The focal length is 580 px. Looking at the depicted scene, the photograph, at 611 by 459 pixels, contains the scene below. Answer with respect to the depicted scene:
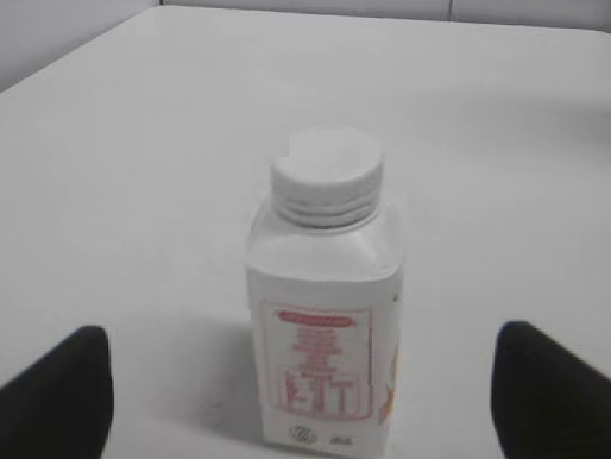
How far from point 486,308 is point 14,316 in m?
0.23

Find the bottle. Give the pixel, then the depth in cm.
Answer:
(323, 322), 17.5 cm

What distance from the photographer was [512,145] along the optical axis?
0.42m

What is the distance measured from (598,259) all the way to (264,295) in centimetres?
22.4

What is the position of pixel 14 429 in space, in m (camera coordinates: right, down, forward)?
(-0.041, 0.028, 0.083)

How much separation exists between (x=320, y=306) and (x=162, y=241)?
17.9 cm

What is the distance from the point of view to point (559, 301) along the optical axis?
295 millimetres

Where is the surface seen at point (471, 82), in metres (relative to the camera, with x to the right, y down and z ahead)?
(0.147, -0.130, 0.517)

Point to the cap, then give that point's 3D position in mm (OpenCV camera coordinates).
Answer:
[327,175], at (6, -15, 164)

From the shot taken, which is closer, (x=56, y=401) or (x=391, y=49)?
(x=56, y=401)

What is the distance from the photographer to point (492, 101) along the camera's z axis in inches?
18.99

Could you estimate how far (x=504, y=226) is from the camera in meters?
0.34

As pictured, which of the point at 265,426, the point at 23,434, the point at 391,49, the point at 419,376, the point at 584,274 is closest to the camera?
the point at 23,434

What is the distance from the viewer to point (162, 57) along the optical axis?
0.57m

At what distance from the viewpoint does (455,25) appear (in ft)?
2.12

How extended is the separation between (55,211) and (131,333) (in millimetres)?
118

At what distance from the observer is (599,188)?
0.38 metres

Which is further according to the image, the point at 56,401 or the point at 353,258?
the point at 353,258

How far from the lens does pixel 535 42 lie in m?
0.60
